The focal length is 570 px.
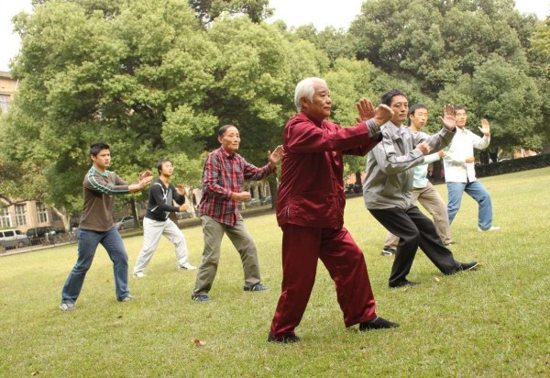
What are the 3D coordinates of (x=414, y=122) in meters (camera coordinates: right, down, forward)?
(2.00, -0.95, 8.10)

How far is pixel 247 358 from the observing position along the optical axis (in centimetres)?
457

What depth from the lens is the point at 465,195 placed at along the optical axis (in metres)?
23.2

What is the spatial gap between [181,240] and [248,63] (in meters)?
21.8

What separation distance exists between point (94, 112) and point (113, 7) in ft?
35.7

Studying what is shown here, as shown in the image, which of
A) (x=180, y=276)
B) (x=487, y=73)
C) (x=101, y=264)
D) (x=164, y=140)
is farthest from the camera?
(x=487, y=73)

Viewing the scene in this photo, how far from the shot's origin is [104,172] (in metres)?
8.08

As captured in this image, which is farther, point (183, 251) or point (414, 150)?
point (183, 251)

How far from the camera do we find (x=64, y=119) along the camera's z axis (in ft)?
104

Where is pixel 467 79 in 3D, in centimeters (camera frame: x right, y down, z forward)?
(1629, -925, 4788)

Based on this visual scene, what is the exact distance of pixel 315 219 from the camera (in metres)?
4.79

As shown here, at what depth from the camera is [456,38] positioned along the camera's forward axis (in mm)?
49938

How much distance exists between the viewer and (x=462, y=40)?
163 feet

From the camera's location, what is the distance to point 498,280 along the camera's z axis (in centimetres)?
591

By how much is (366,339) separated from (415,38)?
155ft

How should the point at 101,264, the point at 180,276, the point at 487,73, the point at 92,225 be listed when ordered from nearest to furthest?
the point at 92,225, the point at 180,276, the point at 101,264, the point at 487,73

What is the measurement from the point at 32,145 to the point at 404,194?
29.5 m

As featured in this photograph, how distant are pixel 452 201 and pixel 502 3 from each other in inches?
1907

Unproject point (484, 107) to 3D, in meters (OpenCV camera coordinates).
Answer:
(17.51, -6.78, 47.41)

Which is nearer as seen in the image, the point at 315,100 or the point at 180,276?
the point at 315,100

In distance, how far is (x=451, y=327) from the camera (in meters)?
4.54

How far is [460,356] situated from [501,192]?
1965 centimetres

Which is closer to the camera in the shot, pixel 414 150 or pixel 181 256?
pixel 414 150
